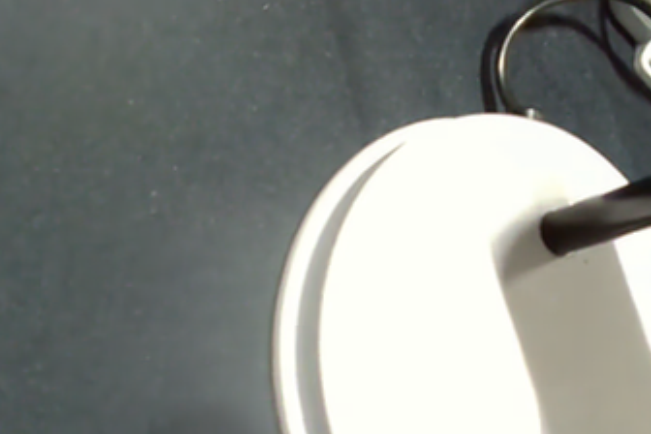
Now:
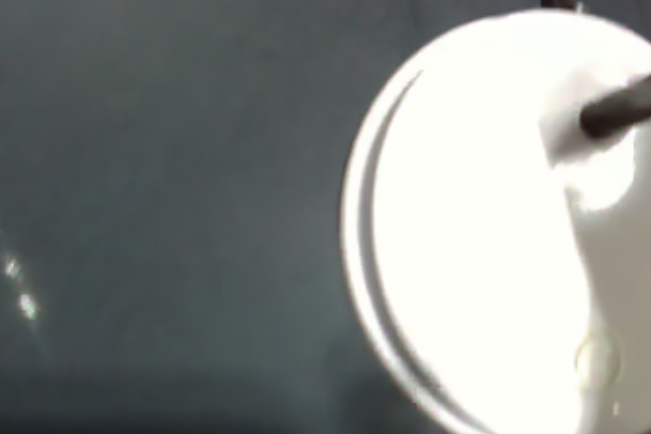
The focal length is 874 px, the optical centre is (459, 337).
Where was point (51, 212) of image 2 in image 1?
out of view
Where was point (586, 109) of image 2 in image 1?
[547, 219]
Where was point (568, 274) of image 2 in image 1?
[531, 400]
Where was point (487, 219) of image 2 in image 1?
[446, 340]
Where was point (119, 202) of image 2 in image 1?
[6, 317]
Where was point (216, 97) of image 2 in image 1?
[132, 193]
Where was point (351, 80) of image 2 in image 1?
[289, 179]
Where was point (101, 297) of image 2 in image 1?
out of view
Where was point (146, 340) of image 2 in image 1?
out of view
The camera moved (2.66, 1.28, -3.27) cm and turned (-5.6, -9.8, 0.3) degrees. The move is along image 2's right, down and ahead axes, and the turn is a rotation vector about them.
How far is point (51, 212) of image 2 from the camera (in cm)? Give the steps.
Match in image 1: out of view, so can't triangulate
Depth ≈ 22.3 cm
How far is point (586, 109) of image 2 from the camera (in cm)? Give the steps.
Match in image 1: (547, 219)
Lens distortion: small
With the camera's turn undone = (547, 219) rotated by (5.6, 9.8, -0.3) degrees = (705, 124)
Shift in x = 705 - 586 = 119 px
Pixels from centre = 705 - 459 = 246 px
Depth = (focal length * move right - pixels from centre * move ahead) / shift = (874 * 2.66 - 246 * (-3.27)) / 119 = (2324.84 - (-804.42)) / 119 = 3129.26 / 119 = 26.3 cm
